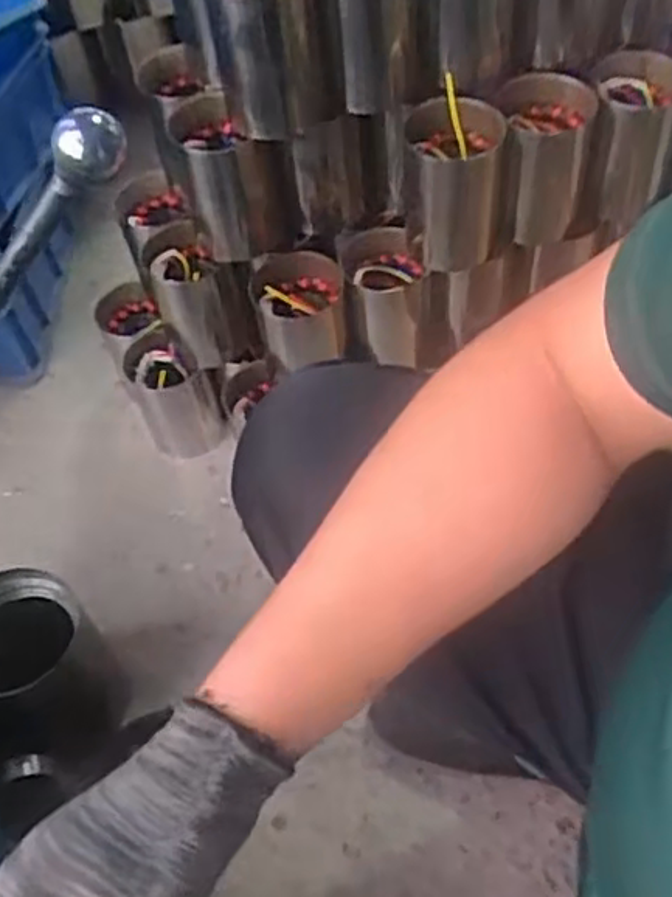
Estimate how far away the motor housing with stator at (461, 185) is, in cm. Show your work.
Edge pixels: (460, 97), (460, 271)
Real size ≈ 16.7 cm
Apparent size = 271 - 97 = 174 px
Focal length ≈ 910 px
Depth = focal length · real size / apparent size = 910 · 16.7 / 174 = 87.3 cm
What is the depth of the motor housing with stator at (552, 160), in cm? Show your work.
Edge pixels: (542, 71), (555, 242)
Real size ≈ 16.9 cm
Apparent size = √((555 - 542)² + (242 - 71)²) = 171 px
Depth = focal length · real size / apparent size = 910 · 16.9 / 171 = 89.9 cm
